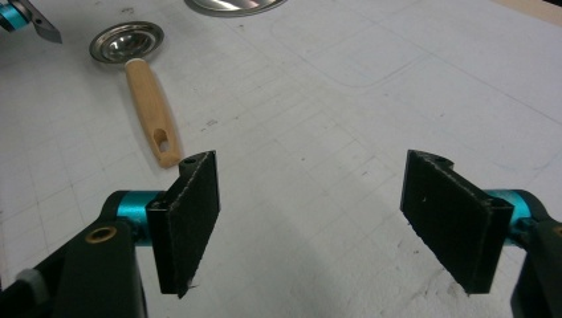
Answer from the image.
- the wooden handle, width
(in cm)
= 2
- How far are the scoop seen at 131,39 and the wooden handle seen at 153,111 from each other (cm)?
= 13
- I need to know which is nearer the camera, the scoop seen at 131,39 or the wooden handle.
= wooden handle
